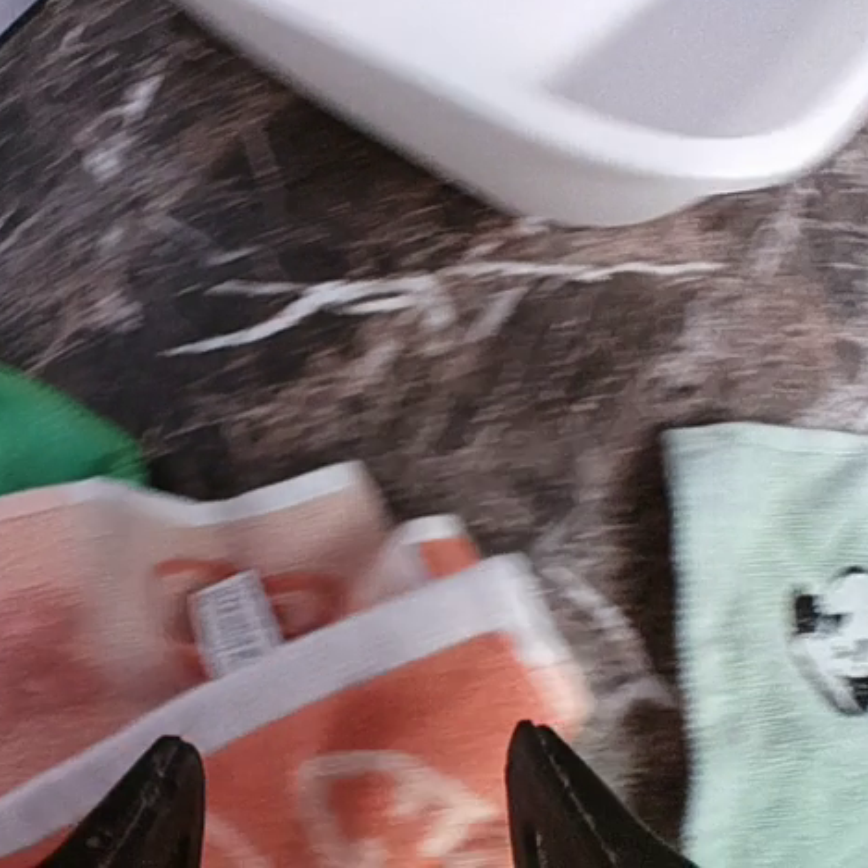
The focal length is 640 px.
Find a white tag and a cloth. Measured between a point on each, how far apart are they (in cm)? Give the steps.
White tag: at (235, 628), depth ≈ 13.6 cm
Cloth: at (811, 545), depth ≈ 14.7 cm
Offset across the image ≈ 16.1 cm
Depth offset = 14.7 - 13.6 = 1.1 cm
Straight-line distance = sqrt(offset across the image^2 + depth offset^2) = sqrt(16.1^2 + 1.1^2) = 16.1 cm
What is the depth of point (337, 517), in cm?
16.0
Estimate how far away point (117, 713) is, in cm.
12.4
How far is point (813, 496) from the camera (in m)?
0.15
